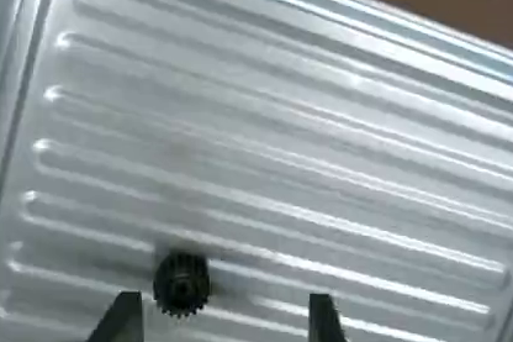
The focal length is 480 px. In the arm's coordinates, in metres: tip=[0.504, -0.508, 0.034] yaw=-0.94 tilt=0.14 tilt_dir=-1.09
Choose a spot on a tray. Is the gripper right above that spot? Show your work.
Tray: at (164, 89)
Going straight down, the gripper lands at: (220, 273)
Gap right in the picture ≈ -0.020 m
Gap up in the picture ≈ 0.073 m
Picture right, in the arm's axes = (cos(yaw), sin(yaw)) = (cos(-0.94), sin(-0.94)) = (0.590, -0.808)
Picture up, in the arm's axes = (-sin(yaw), cos(yaw)) = (0.808, 0.590)
Move = gap right · picture right + gap up · picture up = -0.020 · (0.590, -0.808) + 0.073 · (0.808, 0.590) = (0.047, 0.059) m
Target = tip + move = (0.504, -0.508) + (0.047, 0.059) = (0.551, -0.449) m
Distance to move = √(0.047² + 0.059²) = 0.075 m
Lined up (within 0.02 m)? 0.075 ≥ 0.02, so no
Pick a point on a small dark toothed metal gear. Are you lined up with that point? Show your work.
Small dark toothed metal gear: at (183, 288)
Going straight down, the gripper lands at: (220, 273)
Gap right in the picture ≈ -0.014 m
Gap up in the picture ≈ 0.001 m
Picture right, in the arm's axes = (cos(yaw), sin(yaw)) = (cos(-0.94), sin(-0.94)) = (0.590, -0.808)
Picture up, in the arm's axes = (-sin(yaw), cos(yaw)) = (0.808, 0.590)
Move = gap right · picture right + gap up · picture up = -0.014 · (0.590, -0.808) + 0.001 · (0.808, 0.590) = (-0.007, 0.012) m
Target = tip + move = (0.504, -0.508) + (-0.007, 0.012) = (0.497, -0.496) m
Distance to move = √((-0.007)² + 0.012²) = 0.014 m
Lined up (within 0.02 m)? 0.014 < 0.02, so yes
